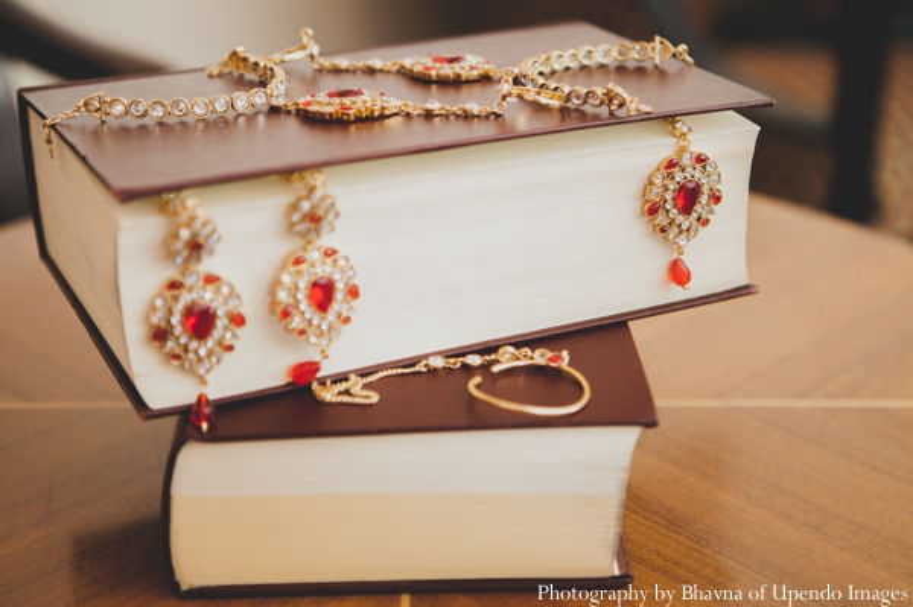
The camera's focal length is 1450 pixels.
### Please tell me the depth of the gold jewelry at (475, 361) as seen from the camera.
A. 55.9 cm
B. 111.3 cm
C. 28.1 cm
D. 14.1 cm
A.

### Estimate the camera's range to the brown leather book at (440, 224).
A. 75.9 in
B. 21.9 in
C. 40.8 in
B.

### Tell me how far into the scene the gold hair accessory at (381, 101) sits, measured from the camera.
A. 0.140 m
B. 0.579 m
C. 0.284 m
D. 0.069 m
B.

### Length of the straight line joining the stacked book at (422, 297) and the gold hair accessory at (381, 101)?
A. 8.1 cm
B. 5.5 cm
A.

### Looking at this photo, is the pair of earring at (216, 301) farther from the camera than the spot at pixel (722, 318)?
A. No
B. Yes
A.

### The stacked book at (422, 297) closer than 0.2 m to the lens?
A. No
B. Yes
A.

